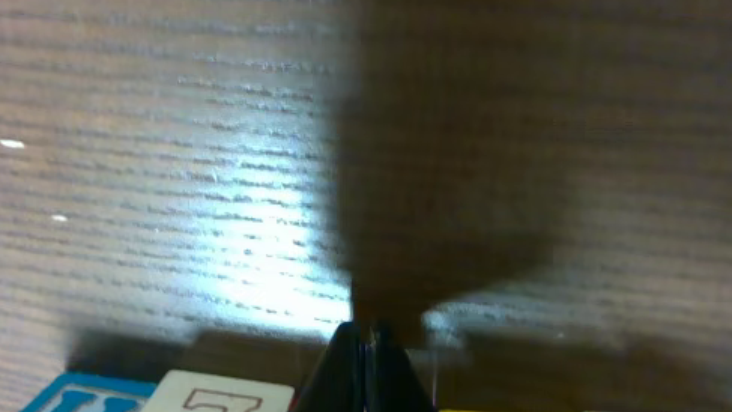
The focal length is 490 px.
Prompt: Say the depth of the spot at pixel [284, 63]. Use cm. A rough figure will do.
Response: Maybe 8 centimeters.

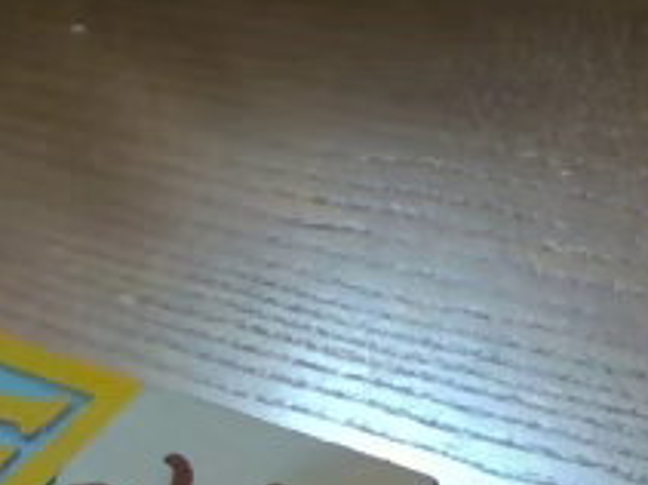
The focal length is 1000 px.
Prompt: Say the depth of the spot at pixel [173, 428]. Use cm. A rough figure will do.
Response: Maybe 11 centimeters.

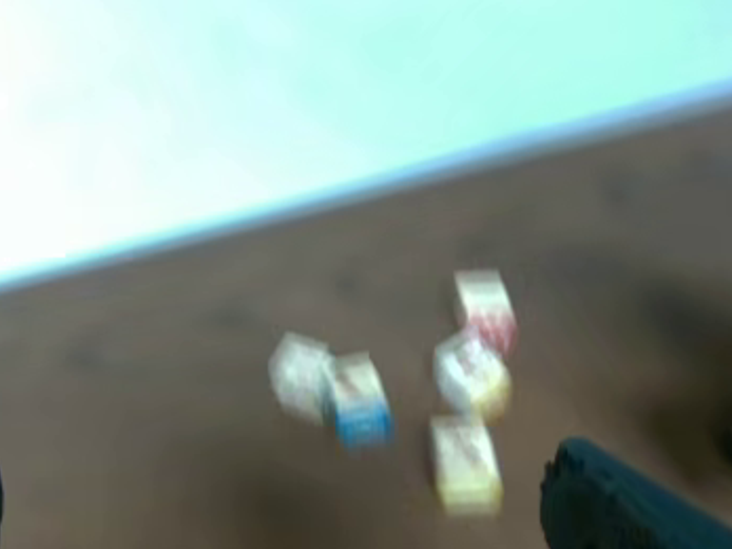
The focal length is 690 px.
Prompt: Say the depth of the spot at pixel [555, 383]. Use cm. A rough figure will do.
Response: Maybe 46 centimeters.

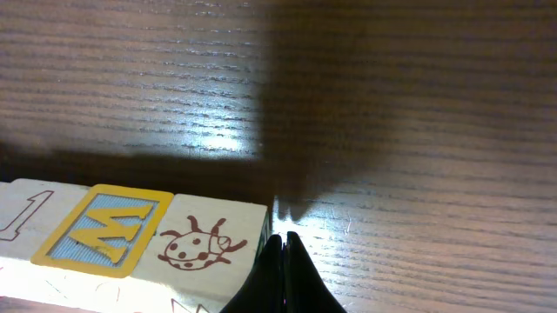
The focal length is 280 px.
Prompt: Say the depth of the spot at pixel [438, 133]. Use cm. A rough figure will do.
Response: Maybe 9 centimeters.

